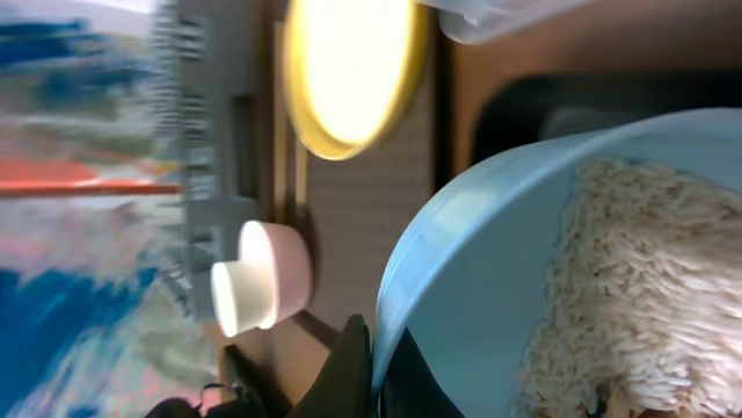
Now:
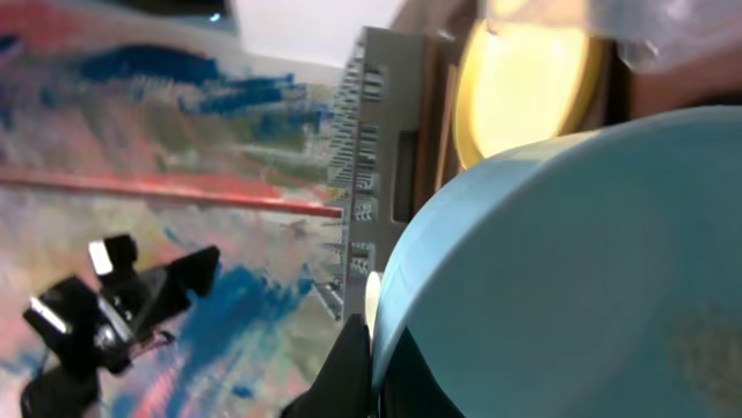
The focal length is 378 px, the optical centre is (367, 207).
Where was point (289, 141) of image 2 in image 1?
[93, 107]
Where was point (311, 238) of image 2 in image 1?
[147, 221]
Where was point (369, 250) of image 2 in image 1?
[212, 232]
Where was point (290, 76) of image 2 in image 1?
[77, 22]
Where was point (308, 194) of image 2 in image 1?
[134, 170]
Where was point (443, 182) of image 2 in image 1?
[287, 155]
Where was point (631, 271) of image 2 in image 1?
[471, 279]
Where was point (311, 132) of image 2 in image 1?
[121, 96]
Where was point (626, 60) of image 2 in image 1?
[448, 33]
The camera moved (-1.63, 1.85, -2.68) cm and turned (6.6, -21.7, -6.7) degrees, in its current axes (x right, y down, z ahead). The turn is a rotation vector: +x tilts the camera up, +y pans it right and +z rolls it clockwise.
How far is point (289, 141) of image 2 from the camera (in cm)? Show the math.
Match in image 1: (93, 107)
Lens distortion: small
Corrected for the turn = (93, 107) rotated by (-6.6, 21.7, 6.7) degrees = (283, 147)
Shift in x = 283 − 289 = -6 px, too small to triangulate
Depth ≈ 109.8 cm
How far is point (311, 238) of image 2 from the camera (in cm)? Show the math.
Match in image 1: (147, 221)
Lens distortion: small
Corrected for the turn = (147, 221) rotated by (-6.6, 21.7, 6.7) degrees = (307, 246)
Shift in y = 246 − 238 = 8 px, too small to triangulate
Depth ≈ 111.0 cm
